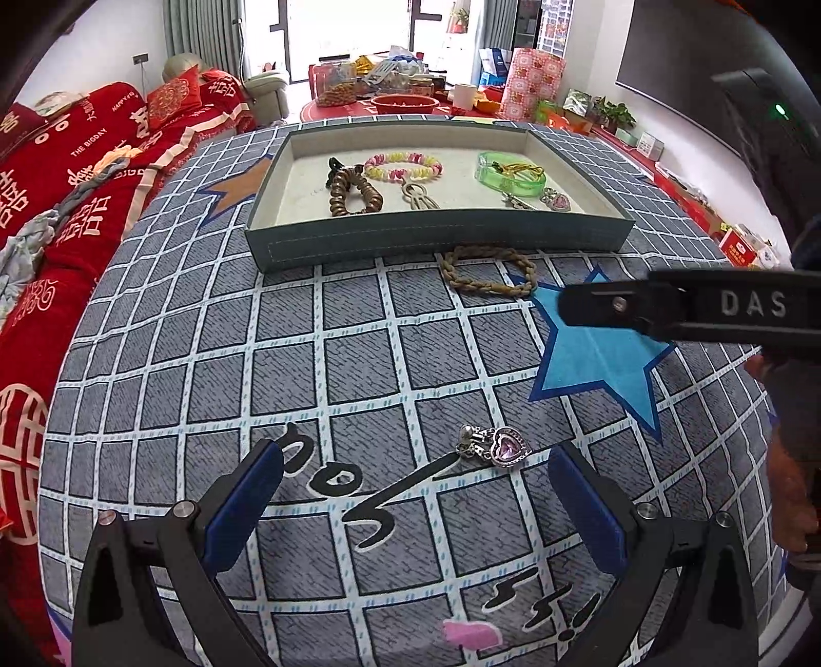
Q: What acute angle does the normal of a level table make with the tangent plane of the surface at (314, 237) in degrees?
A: ~2°.
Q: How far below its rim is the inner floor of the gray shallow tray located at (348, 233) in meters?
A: ~0.030 m.
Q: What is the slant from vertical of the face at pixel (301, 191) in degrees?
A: ~87°.
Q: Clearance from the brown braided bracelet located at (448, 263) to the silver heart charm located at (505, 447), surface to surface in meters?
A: ~0.081 m.
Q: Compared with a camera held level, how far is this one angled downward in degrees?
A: ~54°.
